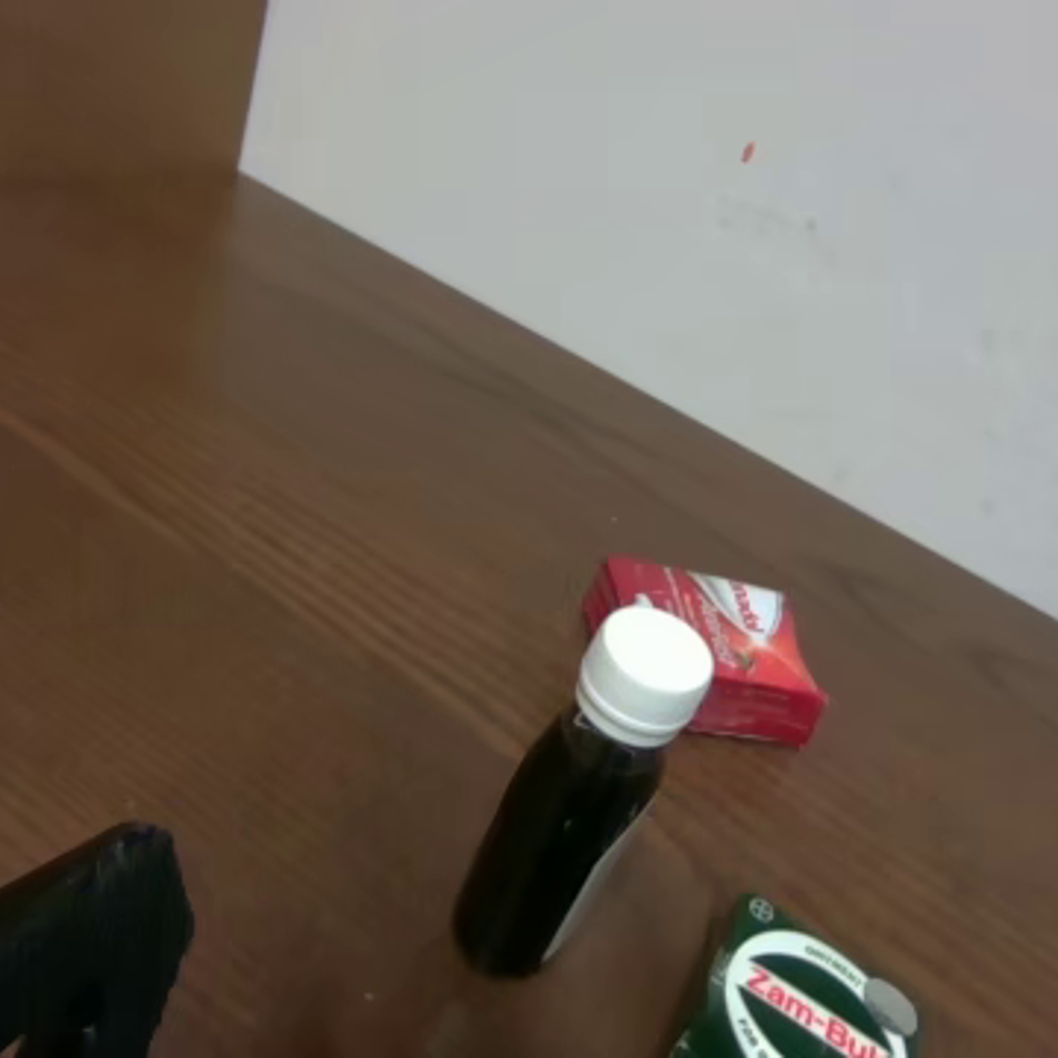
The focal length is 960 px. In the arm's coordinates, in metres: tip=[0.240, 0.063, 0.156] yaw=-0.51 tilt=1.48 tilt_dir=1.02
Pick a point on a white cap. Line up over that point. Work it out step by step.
White cap: at (645, 677)
Spot straight below the gripper: below the image
Gap right in the image ≈ 0.031 m
Gap up in the image ≈ 0.104 m
Image right, in the arm's axes = (cos(yaw), sin(yaw)) = (cos(-0.51), sin(-0.51)) = (0.873, -0.488)
Image up, in the arm's axes = (-sin(yaw), cos(yaw)) = (0.488, 0.873)
Move = gap right × image right + gap up × image up = 0.031 × (0.873, -0.488) + 0.104 × (0.488, 0.873) = (0.078, 0.076) m
Goal = tip + move = (0.240, 0.063) + (0.078, 0.076) = (0.318, 0.139) m
Distance to move = √(0.078² + 0.076²) = 0.109 m
Already lined up (within 0.02 m)? 0.109 ≥ 0.02, so no
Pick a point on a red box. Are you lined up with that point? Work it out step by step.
Red box: at (762, 703)
Spot straight below the gripper: below the image
Gap right in the image ≈ 0.121 m
Gap up in the image ≈ 0.221 m
Image right, in the arm's axes = (cos(yaw), sin(yaw)) = (cos(-0.51), sin(-0.51)) = (0.873, -0.488)
Image up, in the arm's axes = (-sin(yaw), cos(yaw)) = (0.488, 0.873)
Move = gap right × image right + gap up × image up = 0.121 × (0.873, -0.488) + 0.221 × (0.488, 0.873) = (0.213, 0.134) m
Goal = tip + move = (0.240, 0.063) + (0.213, 0.134) = (0.453, 0.197) m
Distance to move = √(0.213² + 0.134²) = 0.252 m
Lined up (within 0.02 m)? 0.252 ≥ 0.02, so no
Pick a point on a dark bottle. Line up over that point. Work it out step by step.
Dark bottle: at (586, 780)
Spot straight below the gripper: below the image
Gap right in the image ≈ 0.029 m
Gap up in the image ≈ 0.100 m
Image right, in the arm's axes = (cos(yaw), sin(yaw)) = (cos(-0.51), sin(-0.51)) = (0.873, -0.488)
Image up, in the arm's axes = (-sin(yaw), cos(yaw)) = (0.488, 0.873)
Move = gap right × image right + gap up × image up = 0.029 × (0.873, -0.488) + 0.100 × (0.488, 0.873) = (0.074, 0.073) m
Goal = tip + move = (0.240, 0.063) + (0.074, 0.073) = (0.314, 0.136) m
Distance to move = √(0.074² + 0.073²) = 0.104 m
Already lined up (within 0.02 m)? 0.104 ≥ 0.02, so no
